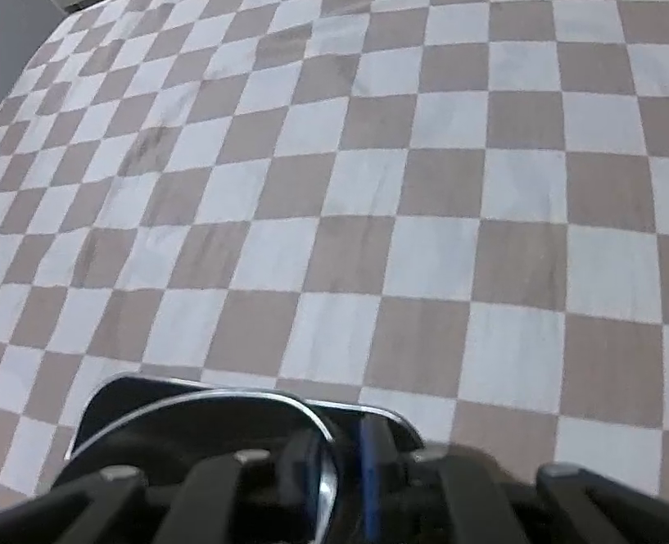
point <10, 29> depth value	96.0 centimeters
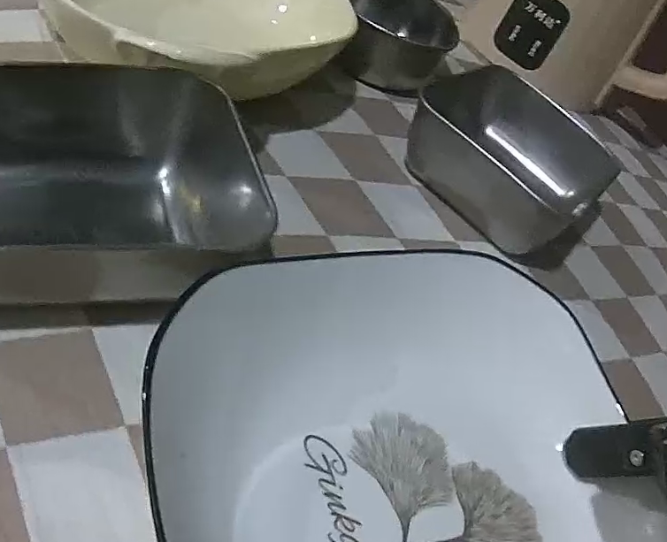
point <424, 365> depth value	23.6 centimeters
